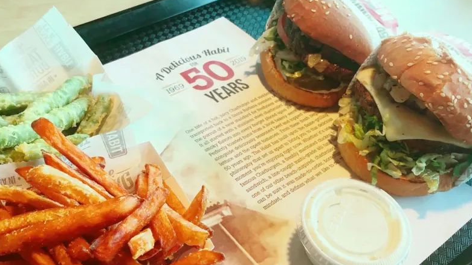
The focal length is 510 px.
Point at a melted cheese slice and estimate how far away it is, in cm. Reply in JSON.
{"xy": [404, 117], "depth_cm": 34.2}
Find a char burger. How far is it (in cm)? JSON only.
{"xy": [312, 46], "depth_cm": 38.8}
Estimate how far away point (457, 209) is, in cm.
34.8
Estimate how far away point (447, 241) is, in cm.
33.0
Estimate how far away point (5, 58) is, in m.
0.35
